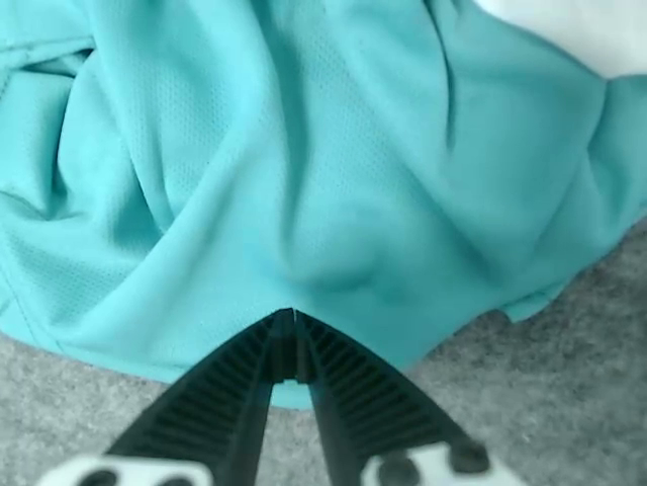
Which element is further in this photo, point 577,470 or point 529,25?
point 577,470

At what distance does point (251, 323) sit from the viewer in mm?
126

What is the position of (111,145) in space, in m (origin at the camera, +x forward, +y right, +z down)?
(0.120, -0.055, -0.026)

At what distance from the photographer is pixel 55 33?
120mm

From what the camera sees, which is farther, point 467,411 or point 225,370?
point 467,411

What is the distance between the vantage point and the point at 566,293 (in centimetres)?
13.0

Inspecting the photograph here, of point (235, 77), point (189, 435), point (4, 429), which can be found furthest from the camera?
point (4, 429)

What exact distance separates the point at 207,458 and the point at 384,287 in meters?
0.060

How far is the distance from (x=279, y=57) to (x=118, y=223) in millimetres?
60

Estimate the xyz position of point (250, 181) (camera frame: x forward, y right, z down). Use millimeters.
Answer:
(108, -17, -15)

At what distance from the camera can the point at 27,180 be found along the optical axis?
4.95 inches

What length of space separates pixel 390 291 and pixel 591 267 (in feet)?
0.191

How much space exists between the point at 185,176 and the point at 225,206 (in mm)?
16

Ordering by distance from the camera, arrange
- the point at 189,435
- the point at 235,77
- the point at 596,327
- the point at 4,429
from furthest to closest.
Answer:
the point at 4,429
the point at 596,327
the point at 235,77
the point at 189,435

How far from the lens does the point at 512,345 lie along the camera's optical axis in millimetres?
134

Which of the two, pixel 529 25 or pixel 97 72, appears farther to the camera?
pixel 97 72

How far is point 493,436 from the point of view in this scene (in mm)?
140

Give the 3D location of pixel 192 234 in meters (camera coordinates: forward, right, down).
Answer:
(0.114, -0.032, -0.003)

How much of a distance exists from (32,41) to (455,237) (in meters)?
0.121

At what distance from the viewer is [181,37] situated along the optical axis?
116 mm

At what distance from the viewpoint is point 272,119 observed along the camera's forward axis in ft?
0.332

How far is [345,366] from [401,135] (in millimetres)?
54

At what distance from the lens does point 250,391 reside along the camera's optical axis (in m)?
0.096
